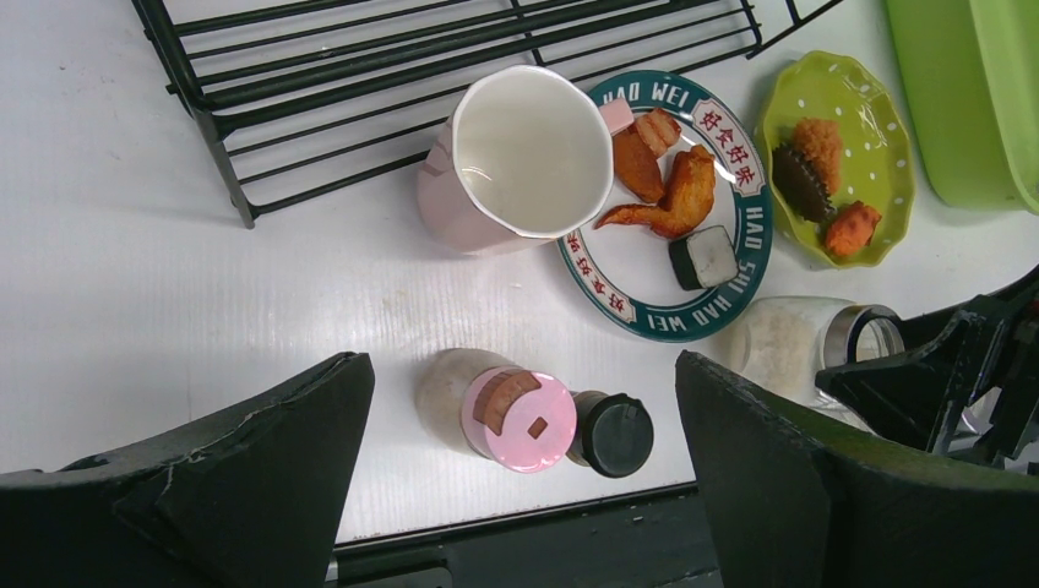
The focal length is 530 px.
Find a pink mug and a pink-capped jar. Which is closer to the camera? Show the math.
Pink mug: pixel (517, 168), depth ≈ 31.4 cm
Pink-capped jar: pixel (495, 407), depth ≈ 24.1 cm
Compare the depths: 24.1 < 31.4
Closer to the camera: pink-capped jar
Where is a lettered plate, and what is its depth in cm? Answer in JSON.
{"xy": [615, 256], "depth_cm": 38.6}
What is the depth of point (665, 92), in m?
0.40
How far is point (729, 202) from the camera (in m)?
0.43
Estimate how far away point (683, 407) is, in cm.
14.3
